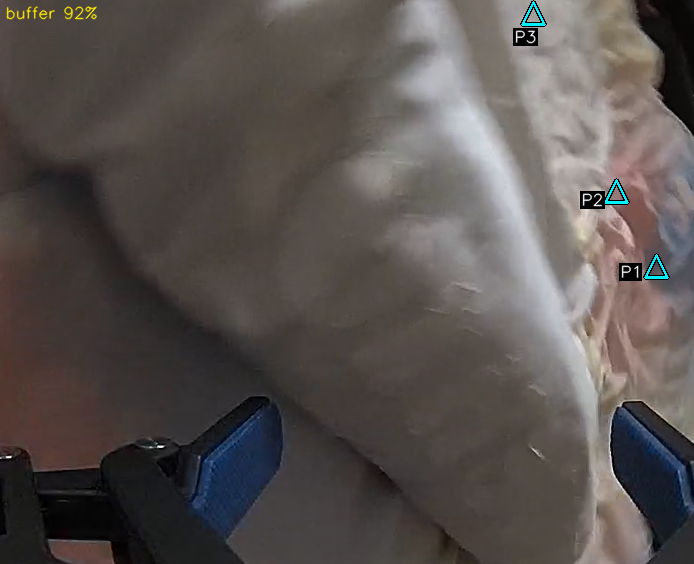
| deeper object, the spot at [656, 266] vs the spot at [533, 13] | spot at [656, 266] |
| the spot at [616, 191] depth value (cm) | 62.0 |
